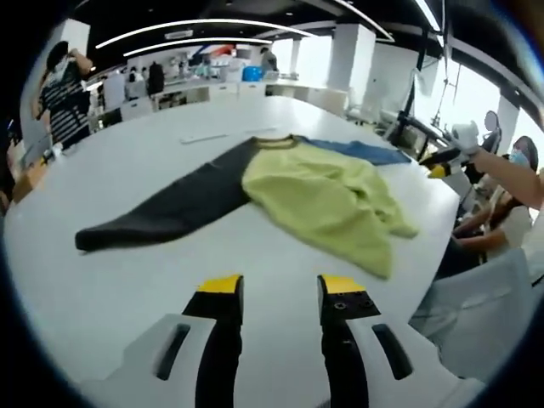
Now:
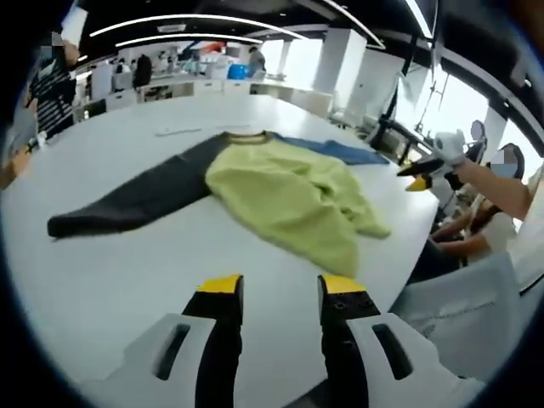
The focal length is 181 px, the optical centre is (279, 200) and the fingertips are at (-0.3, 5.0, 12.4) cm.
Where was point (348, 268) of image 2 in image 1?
[385, 268]
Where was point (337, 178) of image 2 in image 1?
[369, 181]
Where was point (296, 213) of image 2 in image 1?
[336, 218]
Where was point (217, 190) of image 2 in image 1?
[257, 198]
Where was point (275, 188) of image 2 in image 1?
[313, 193]
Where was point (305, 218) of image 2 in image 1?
[345, 222]
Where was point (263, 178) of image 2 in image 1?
[299, 183]
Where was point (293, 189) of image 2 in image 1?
[330, 193]
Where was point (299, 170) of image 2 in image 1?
[332, 174]
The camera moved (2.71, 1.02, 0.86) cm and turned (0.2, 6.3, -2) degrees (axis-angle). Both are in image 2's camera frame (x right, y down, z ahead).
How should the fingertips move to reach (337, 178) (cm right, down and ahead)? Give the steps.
Match in image 1: (369, 181)
Lens distortion: small
Without the rotation = (369, 181) rotated by (-0.2, -6.3, 2) degrees = (346, 185)
Shift in x = 346 - 337 = 9 px, too small to triangulate
Depth ~ 31.5 cm
Right of the camera ~ 10.7 cm
Down from the camera ~ -3.9 cm
From the fingertips = (right, down, depth) - fingertips = (10.7, -3.9, 31.5) - (-0.3, 5.0, 12.4) = (11.0, -8.9, 19.1) cm
Is that point where the fingertips would close? no
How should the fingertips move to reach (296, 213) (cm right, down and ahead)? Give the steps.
Match in image 1: (336, 218)
Lens distortion: too large to triangulate
Depth ~ 23.7 cm
Right of the camera = (x - centre x) * depth / focal length = (296 - 279) * 23.7 / 181 = 2.2 cm
Down from the camera = (y - centre y) * depth / focal length = (213 - 200) * 23.7 / 181 = 1.7 cm
From the fingertips = (right, down, depth) - fingertips = (2.2, 1.7, 23.7) - (-0.3, 5.0, 12.4) = (2.5, -3.3, 11.3) cm
Is that point where the fingertips would close? no
